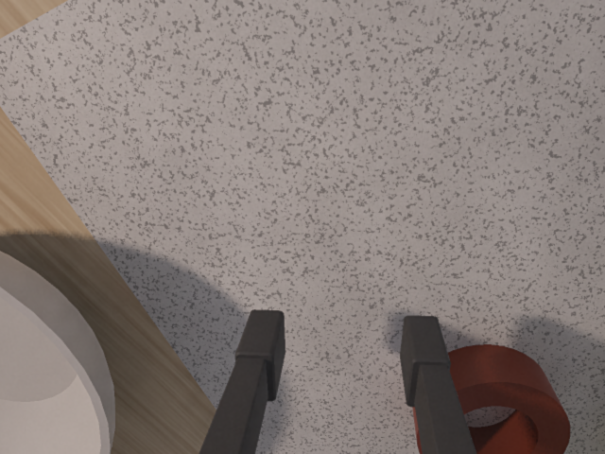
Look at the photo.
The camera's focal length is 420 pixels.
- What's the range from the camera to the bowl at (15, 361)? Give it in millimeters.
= 181
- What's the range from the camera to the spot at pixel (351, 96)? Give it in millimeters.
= 124
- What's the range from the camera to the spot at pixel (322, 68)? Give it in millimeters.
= 122
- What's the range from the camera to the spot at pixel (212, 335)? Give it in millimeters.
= 168
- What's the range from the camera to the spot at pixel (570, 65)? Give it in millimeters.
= 112
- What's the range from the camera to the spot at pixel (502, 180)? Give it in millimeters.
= 127
